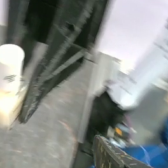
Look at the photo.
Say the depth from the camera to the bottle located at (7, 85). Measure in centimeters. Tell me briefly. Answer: Somewhere near 16.7 cm.
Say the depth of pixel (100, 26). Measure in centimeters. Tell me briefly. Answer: Somewhere near 22.1 cm.
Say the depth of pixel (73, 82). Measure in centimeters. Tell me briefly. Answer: Somewhere near 80.1 cm.
